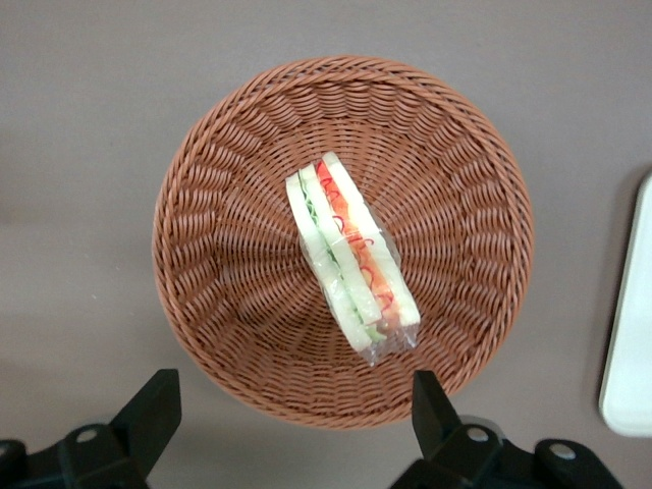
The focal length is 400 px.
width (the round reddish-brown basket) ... 28.9 centimetres
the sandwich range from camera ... 25.3 centimetres
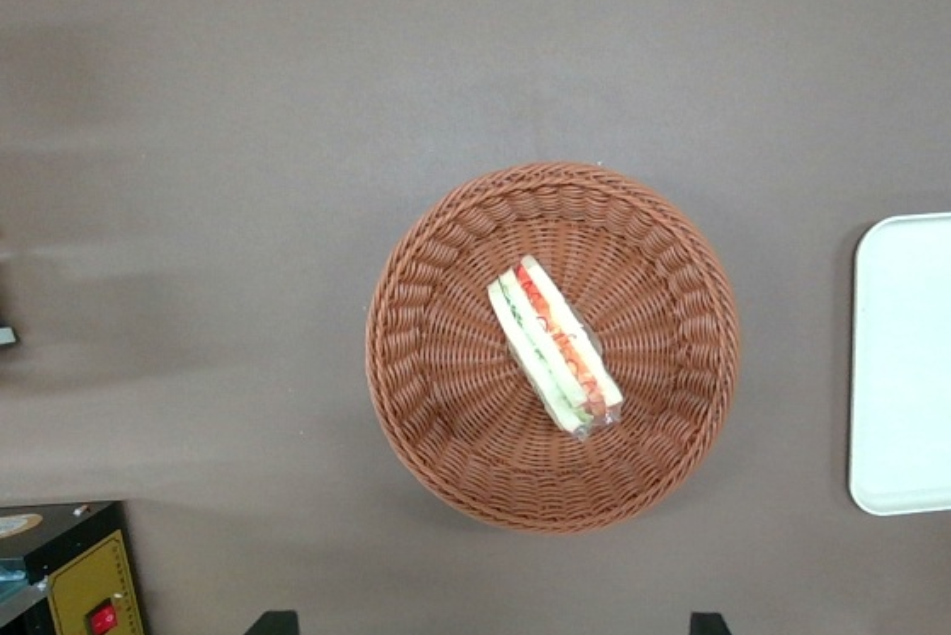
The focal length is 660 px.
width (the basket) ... 29.0 centimetres
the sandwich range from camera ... 47.2 centimetres
